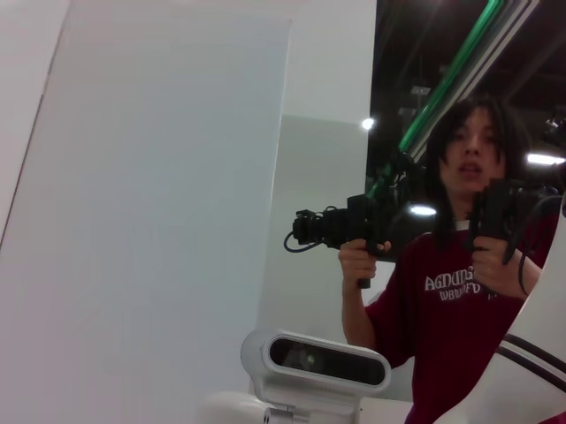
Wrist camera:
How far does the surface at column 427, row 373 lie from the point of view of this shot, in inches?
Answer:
approximately 41.9 in
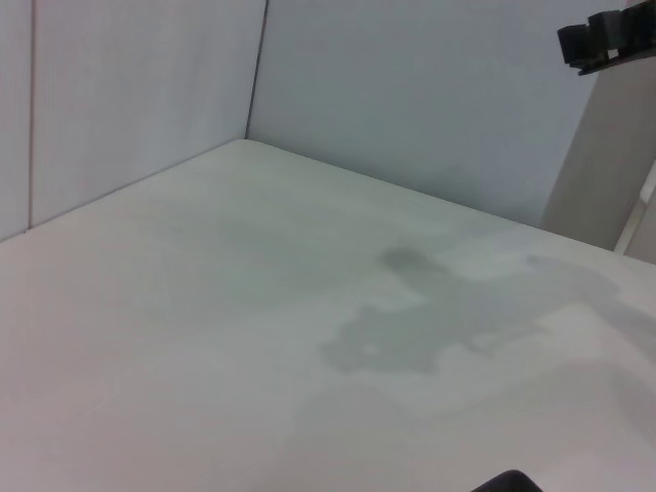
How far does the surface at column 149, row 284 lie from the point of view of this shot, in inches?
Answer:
approximately 19.1 in
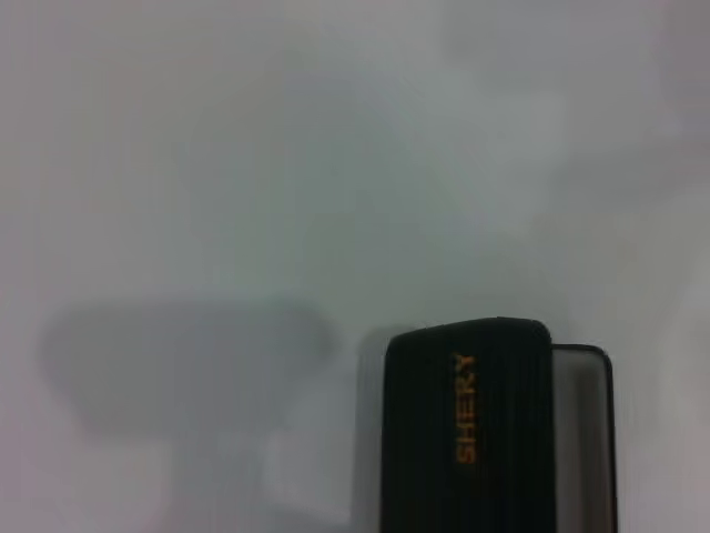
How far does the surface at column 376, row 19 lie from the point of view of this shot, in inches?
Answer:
approximately 12.7 in
